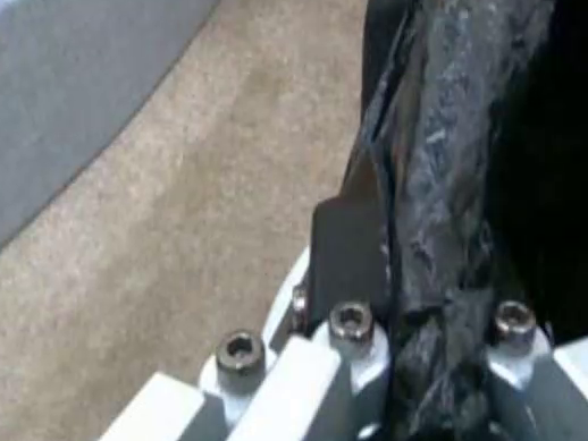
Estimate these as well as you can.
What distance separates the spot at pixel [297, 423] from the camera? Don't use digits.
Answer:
three inches
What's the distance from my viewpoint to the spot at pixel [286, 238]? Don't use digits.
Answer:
twenty-two inches
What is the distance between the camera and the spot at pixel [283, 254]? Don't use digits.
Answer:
twenty-one inches
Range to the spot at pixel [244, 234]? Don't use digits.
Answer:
twenty-two inches
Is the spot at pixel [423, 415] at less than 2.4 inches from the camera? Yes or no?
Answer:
no
